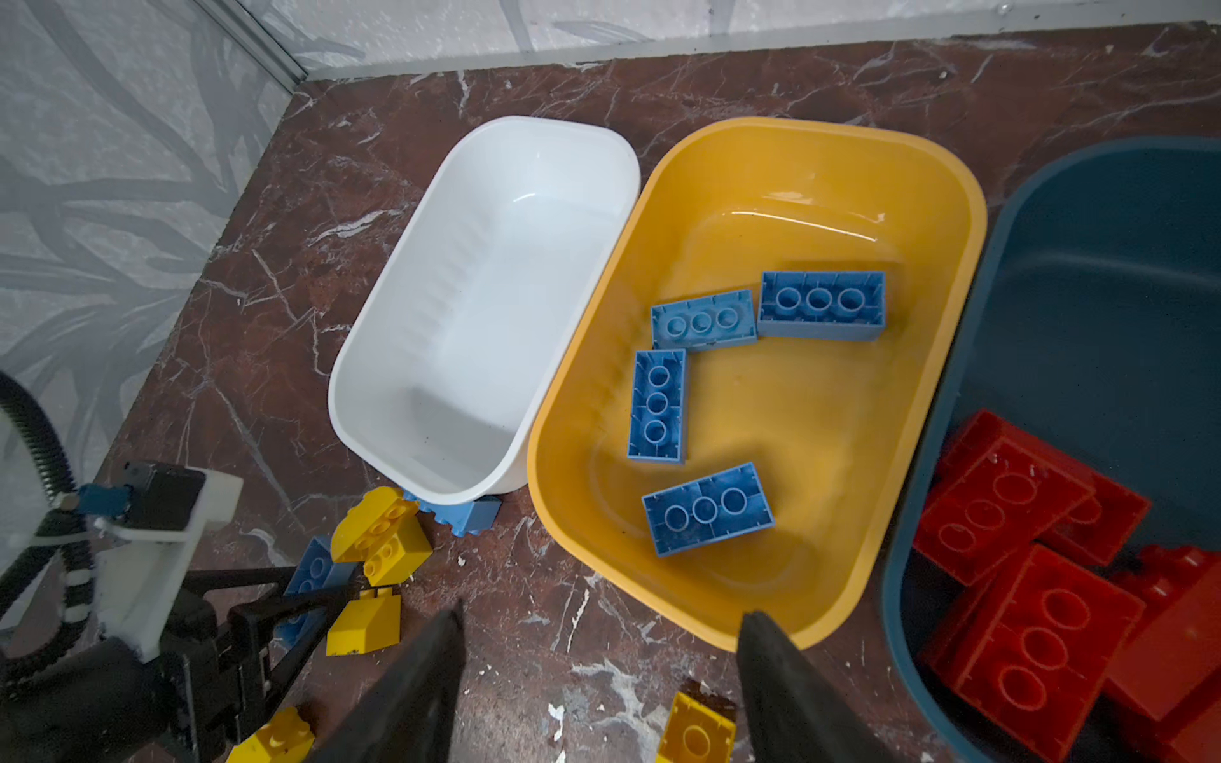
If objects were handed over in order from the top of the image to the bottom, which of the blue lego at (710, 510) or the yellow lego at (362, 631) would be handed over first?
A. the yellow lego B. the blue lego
B. the blue lego
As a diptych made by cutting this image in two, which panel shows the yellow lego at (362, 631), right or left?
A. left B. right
A. left
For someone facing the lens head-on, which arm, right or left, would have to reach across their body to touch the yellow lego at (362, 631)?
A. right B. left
B. left
